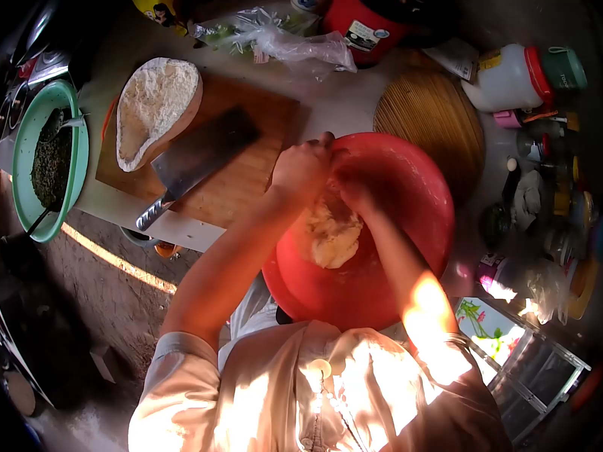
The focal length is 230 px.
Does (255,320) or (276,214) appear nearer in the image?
(276,214)

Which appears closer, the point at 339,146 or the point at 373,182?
the point at 339,146

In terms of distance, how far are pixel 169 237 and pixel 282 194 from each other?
0.30 meters

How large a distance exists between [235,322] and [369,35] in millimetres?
685

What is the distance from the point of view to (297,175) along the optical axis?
291 millimetres

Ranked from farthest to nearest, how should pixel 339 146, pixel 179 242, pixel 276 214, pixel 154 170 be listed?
pixel 179 242, pixel 154 170, pixel 339 146, pixel 276 214

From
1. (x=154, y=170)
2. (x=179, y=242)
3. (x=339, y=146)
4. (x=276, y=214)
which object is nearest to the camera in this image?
(x=276, y=214)

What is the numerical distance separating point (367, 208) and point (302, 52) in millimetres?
274

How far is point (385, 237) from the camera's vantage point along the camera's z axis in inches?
13.17

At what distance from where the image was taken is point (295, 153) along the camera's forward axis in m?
0.30

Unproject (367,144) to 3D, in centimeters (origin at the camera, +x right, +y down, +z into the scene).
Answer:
(10.5, -13.0, 34.4)

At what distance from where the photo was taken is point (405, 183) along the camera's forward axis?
1.393ft

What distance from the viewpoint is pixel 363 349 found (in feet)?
0.80

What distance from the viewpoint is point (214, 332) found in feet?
0.76

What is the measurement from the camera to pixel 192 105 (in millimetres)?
284

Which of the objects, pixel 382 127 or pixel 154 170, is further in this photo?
pixel 382 127

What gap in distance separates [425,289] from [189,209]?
42.8 centimetres

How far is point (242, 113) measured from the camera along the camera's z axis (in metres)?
0.39

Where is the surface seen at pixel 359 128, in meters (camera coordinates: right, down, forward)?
(0.124, -0.210, 0.455)

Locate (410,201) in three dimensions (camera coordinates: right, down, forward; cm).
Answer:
(23.2, -5.1, 45.4)

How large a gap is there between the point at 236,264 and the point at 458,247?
62.5cm

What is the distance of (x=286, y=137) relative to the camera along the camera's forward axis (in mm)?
417

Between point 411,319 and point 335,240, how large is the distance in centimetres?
17.8
